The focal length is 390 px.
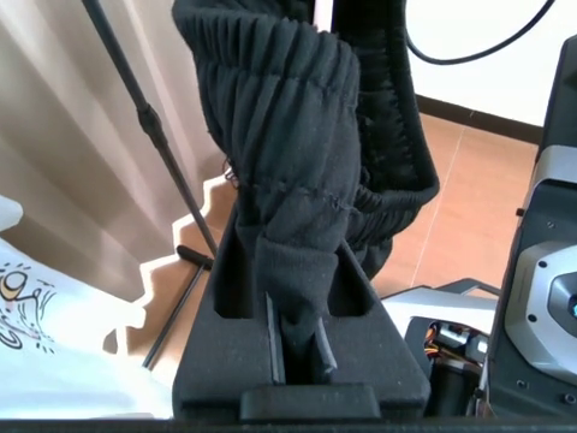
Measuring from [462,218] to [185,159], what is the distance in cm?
97.7

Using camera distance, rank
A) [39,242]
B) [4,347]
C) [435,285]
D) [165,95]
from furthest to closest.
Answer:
[435,285]
[165,95]
[39,242]
[4,347]

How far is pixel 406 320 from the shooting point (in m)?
0.91

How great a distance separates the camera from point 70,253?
0.84 metres

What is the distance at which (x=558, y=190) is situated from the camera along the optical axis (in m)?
0.48

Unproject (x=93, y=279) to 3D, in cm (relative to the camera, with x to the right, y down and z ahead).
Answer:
(-50.6, 16.3, 96.7)

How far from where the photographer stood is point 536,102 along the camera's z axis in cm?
142.4

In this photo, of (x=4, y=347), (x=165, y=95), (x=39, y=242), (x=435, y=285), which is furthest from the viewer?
(x=435, y=285)

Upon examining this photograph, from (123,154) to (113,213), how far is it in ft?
0.54

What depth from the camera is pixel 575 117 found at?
52.0cm

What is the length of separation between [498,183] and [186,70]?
1155 millimetres

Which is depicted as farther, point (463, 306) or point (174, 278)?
point (174, 278)

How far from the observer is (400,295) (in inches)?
37.08

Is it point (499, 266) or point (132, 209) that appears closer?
point (132, 209)

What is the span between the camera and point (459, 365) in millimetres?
1074

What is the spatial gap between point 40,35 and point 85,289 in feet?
1.51

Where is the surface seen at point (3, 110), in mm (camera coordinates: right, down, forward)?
(-491, -184, 623)

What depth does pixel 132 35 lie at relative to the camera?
2.626ft

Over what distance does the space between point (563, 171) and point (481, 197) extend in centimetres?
105.8

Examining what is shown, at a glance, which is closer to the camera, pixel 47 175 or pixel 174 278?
pixel 47 175

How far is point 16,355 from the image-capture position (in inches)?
17.16

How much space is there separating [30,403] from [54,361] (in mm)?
112

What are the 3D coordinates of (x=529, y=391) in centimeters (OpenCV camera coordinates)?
(22.8, 16.7, 39.6)
